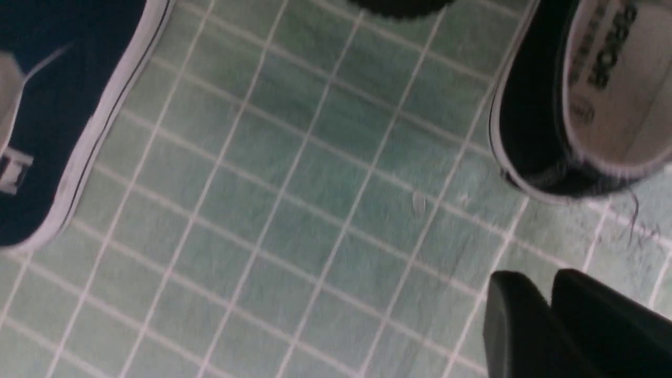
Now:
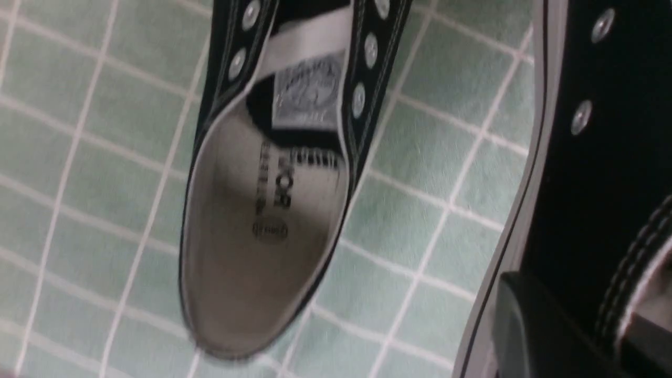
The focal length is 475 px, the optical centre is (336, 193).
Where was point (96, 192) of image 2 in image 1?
out of view
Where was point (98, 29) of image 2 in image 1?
[243, 259]
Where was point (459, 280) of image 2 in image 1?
out of view
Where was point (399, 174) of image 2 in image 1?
out of view
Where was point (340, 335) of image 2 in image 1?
out of view
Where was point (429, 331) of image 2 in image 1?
out of view
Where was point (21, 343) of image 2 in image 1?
out of view
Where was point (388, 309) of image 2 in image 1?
out of view
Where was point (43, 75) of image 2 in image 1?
[196, 289]
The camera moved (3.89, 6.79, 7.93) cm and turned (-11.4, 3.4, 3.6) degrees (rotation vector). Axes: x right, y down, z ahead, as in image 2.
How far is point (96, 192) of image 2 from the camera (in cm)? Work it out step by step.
In image 1: out of view, so can't triangulate
Depth by eye ≈ 25.6 cm
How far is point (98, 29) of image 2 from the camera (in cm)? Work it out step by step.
In image 1: (243, 259)
Lens distortion: small
Without the rotation = (243, 259) rotated by (11.4, -3.4, -3.6) degrees = (216, 171)
Shift in y = 171 - 29 = 142 px
Pixels from centre = 171 - 193 = -22 px
Depth = (focal length · move down - pixels from centre · move ahead) / shift = (475 · 6.79 - (-22) · 7.93) / 142 = (3225.25 - (-174.46)) / 142 = 3399.71 / 142 = 23.9 cm
